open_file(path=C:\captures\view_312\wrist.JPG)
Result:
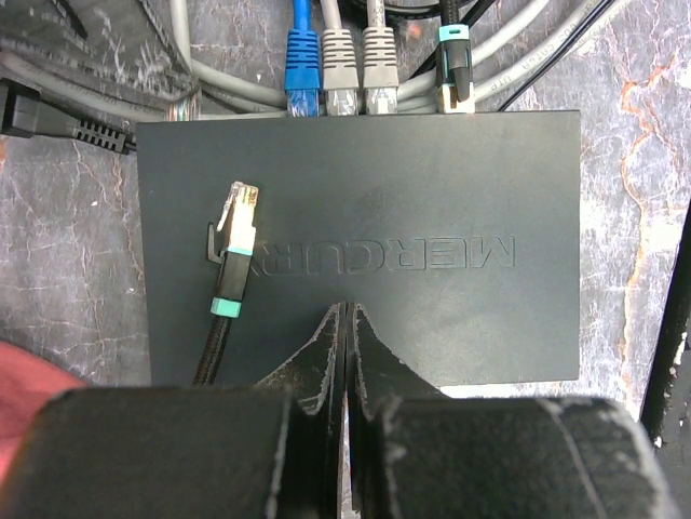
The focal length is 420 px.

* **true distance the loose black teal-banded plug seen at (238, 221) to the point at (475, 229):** 84 millimetres
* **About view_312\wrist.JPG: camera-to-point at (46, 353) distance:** 178 millimetres
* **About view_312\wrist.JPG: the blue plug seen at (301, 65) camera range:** 154 millimetres
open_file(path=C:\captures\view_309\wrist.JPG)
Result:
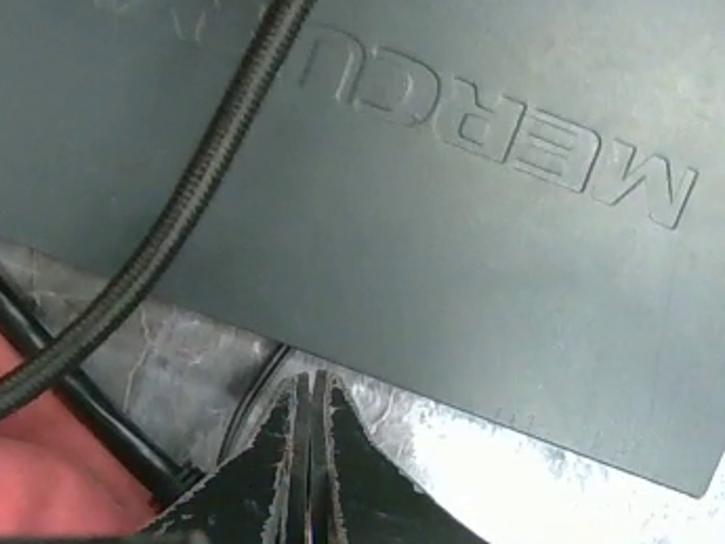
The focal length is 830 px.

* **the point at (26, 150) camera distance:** 142 millimetres
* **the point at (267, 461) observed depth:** 102 millimetres
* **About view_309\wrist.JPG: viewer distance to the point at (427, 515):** 87 millimetres
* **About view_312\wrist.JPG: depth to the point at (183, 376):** 152 millimetres
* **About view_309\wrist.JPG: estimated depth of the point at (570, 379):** 151 millimetres
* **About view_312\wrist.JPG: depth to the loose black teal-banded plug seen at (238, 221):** 139 millimetres
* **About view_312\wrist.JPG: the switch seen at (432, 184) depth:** 152 millimetres
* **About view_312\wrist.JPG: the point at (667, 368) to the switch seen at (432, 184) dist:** 140 millimetres
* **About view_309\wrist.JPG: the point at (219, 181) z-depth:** 136 millimetres
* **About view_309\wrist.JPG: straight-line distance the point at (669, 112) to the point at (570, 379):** 51 millimetres
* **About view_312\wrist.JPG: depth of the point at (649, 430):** 188 millimetres
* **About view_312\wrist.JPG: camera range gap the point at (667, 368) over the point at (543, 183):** 34 millimetres
